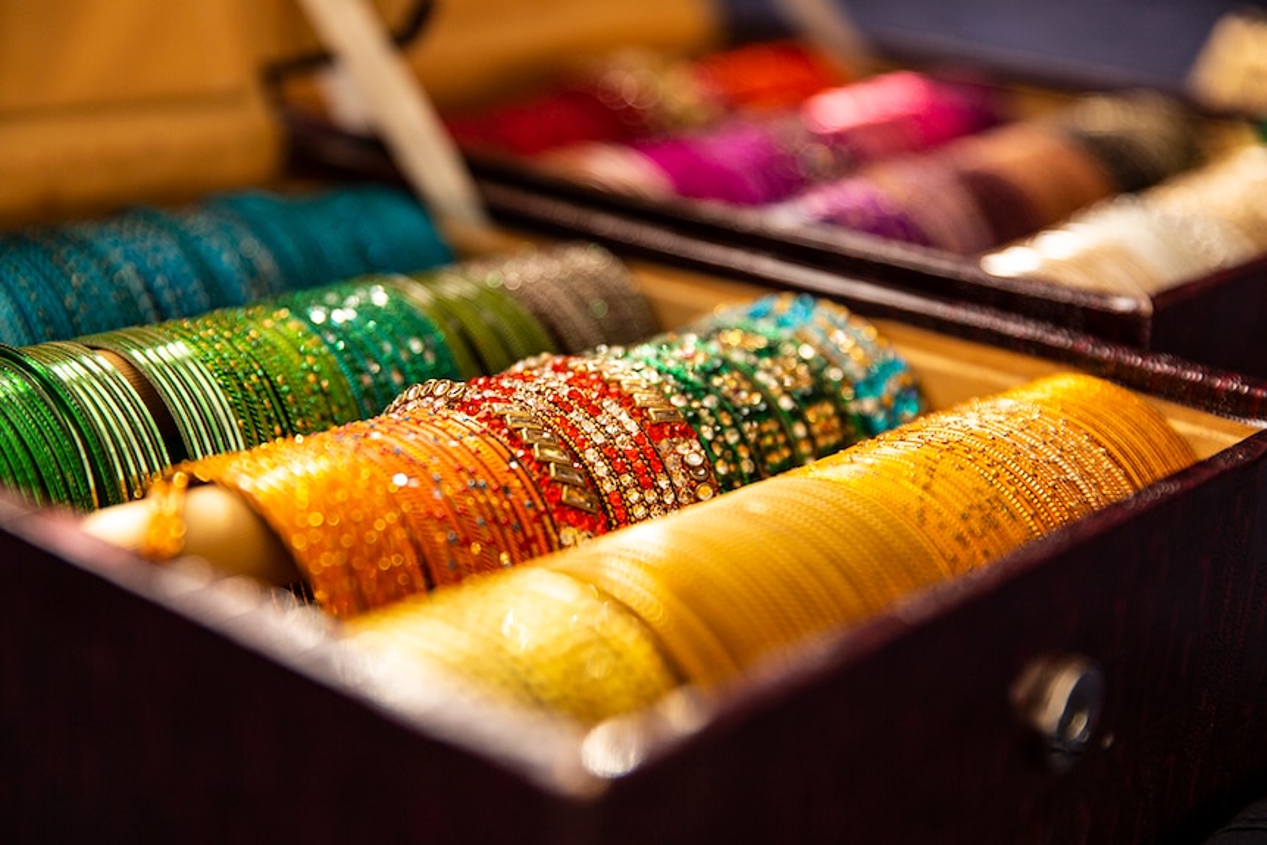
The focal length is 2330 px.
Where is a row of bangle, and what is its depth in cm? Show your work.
Position in the image: (784, 557)
Edge pixels: (402, 681), (1166, 422)
Size in the image = √((1166 - 402)² + (681 - 422)²) = 807 px
Real size ≈ 20.6 cm
Distance from the camera = focal length × real size / size in the image = 2330 × 20.6 / 807 = 59.5 cm
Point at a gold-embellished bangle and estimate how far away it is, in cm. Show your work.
Position in the image: (525, 450)
Edge pixels: (431, 379), (607, 523)
Size in the image = √((607 - 431)² + (523 - 379)²) = 227 px
Real size ≈ 6.5 cm
Distance from the camera = focal length × real size / size in the image = 2330 × 6.5 / 227 = 66.7 cm
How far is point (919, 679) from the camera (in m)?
0.541
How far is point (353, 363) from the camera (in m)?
0.749
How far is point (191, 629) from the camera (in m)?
0.530
